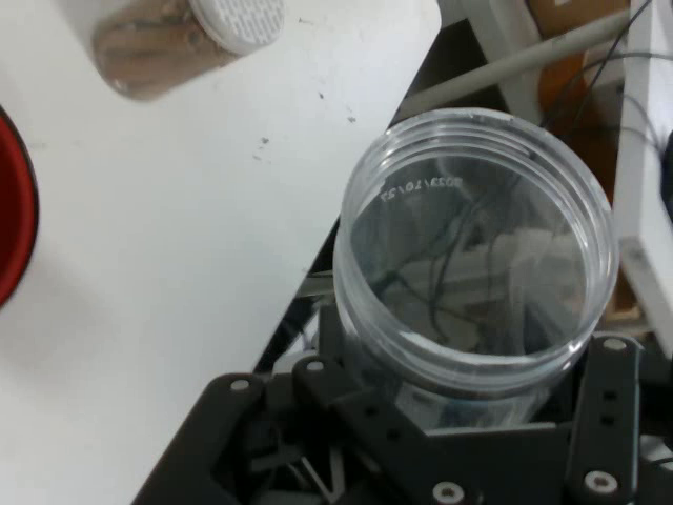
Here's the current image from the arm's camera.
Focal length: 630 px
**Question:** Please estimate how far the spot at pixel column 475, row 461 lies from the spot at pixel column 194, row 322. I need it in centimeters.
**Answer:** 36.9 cm.

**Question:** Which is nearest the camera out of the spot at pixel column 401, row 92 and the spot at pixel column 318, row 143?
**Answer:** The spot at pixel column 318, row 143.

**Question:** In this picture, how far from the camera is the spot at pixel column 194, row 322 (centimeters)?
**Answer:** 45.7 cm.

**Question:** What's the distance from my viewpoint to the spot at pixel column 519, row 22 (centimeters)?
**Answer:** 126.2 cm.

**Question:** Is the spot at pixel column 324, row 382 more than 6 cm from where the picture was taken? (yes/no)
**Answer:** Yes.

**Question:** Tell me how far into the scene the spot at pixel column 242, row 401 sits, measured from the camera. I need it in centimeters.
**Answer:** 13.2 cm.

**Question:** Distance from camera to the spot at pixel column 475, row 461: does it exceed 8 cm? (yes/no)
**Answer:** Yes.

